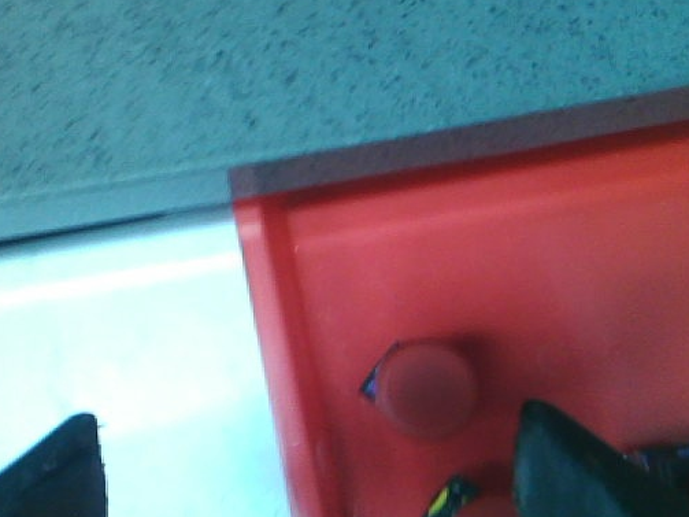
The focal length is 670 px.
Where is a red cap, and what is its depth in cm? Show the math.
Pixel: (426, 386)
Edges: (377, 390), (477, 390)
Size in pixels = 477 - 377 = 100 px
True size ≈ 3.6 cm
Distance from the camera = focal length * true size / size in pixels = 670 * 3.6 / 100 = 24.1 cm
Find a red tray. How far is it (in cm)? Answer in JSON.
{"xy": [581, 266], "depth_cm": 32.6}
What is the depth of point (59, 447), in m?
0.098
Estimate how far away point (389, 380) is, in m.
0.246
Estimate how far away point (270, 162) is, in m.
0.248
